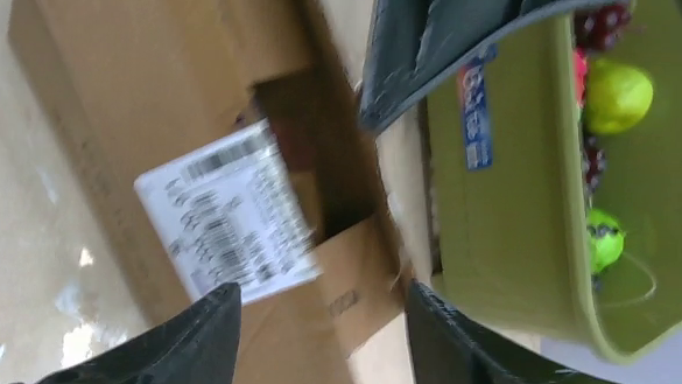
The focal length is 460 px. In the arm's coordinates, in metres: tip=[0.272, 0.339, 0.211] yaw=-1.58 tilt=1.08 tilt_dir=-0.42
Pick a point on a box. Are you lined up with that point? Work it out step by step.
Box: pixel (119, 90)
Going straight down, the gripper lands at: (144, 278)
Error right in the image: about -0.045 m
Error up in the image: about 0.084 m
Image right, in the arm's axes = (cos(yaw), sin(yaw)) = (cos(-1.58), sin(-1.58)) = (-0.009, -1.000)
Image up, in the arm's axes = (-sin(yaw), cos(yaw)) = (1.000, -0.009)
Move = error right * image right + error up * image up = -0.045 * (-0.009, -1.000) + 0.084 * (1.000, -0.009) = (0.084, 0.044) m
Goal = tip + move = (0.272, 0.339) + (0.084, 0.044) = (0.356, 0.383) m
Length of the move = sqrt(0.084^2 + 0.044^2) = 0.095 m
Lined up (within 0.02 m)? 0.095 >= 0.02, so no
